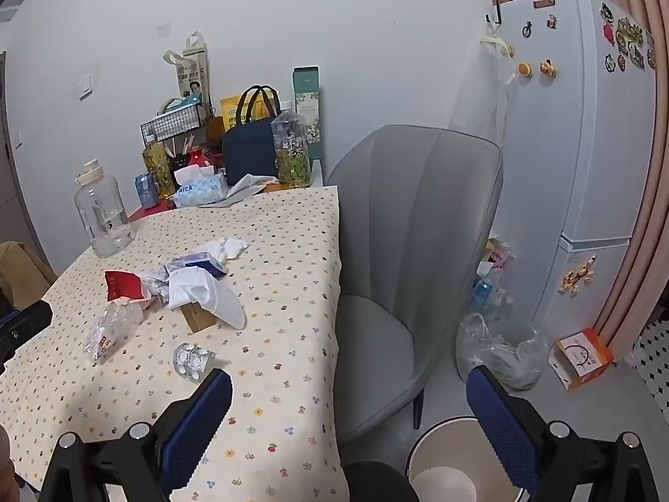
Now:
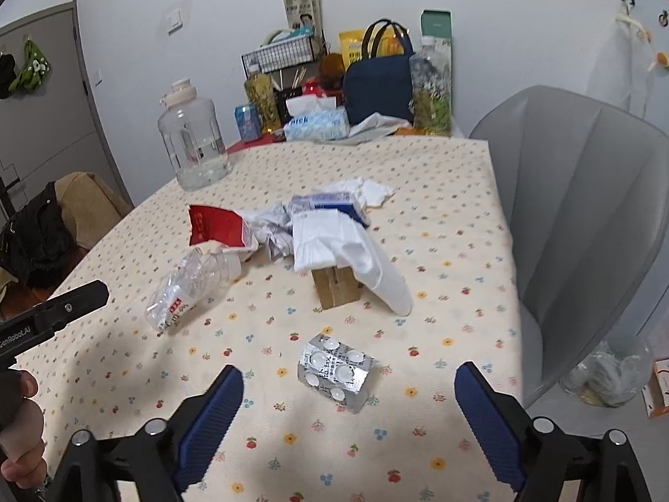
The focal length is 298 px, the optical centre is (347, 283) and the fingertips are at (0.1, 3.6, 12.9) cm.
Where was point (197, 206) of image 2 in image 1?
[110, 271]
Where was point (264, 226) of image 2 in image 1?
[152, 282]
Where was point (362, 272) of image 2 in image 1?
[203, 303]
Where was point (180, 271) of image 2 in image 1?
[103, 318]
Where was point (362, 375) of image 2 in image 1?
[205, 361]
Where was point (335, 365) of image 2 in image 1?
[191, 357]
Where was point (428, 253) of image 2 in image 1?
[264, 286]
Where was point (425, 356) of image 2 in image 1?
[252, 351]
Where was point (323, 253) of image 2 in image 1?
[183, 295]
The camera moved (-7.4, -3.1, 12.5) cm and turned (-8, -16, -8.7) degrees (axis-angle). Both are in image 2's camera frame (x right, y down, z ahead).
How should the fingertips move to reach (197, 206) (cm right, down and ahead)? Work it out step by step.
Match in image 1: (110, 271)
Lens distortion: too large to triangulate
Depth ≈ 26.6 cm
Right of the camera ≈ -15.2 cm
Down from the camera ≈ -7.9 cm
Offset = (right, down, depth) - fingertips = (-15.2, -7.9, 26.6) - (0.1, 3.6, 12.9) = (-15.3, -11.5, 13.7) cm
Between the fingers? no
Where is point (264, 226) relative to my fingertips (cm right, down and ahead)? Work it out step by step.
Match in image 1: (152, 282)
Lens distortion: too large to triangulate
Depth ≈ 25.6 cm
Right of the camera ≈ -7.5 cm
Down from the camera ≈ -5.2 cm
Offset = (right, down, depth) - fingertips = (-7.5, -5.2, 25.6) - (0.1, 3.6, 12.9) = (-7.6, -8.8, 12.7) cm
Between the fingers? no
